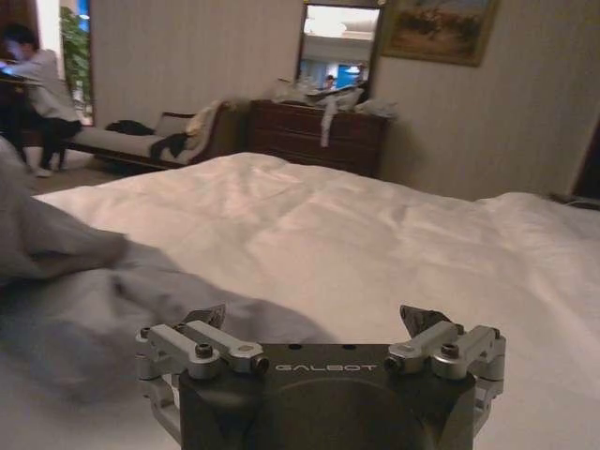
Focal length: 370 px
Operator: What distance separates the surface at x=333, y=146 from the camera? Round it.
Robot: 303cm, roughly.
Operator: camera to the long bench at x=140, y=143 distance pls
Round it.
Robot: Approximately 329cm.
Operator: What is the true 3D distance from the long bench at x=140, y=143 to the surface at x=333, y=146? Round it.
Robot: That's roughly 173cm.
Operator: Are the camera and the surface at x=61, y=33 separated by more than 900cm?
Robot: nope
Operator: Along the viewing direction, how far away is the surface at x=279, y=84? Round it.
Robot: Maybe 309cm.
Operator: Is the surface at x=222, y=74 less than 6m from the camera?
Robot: yep
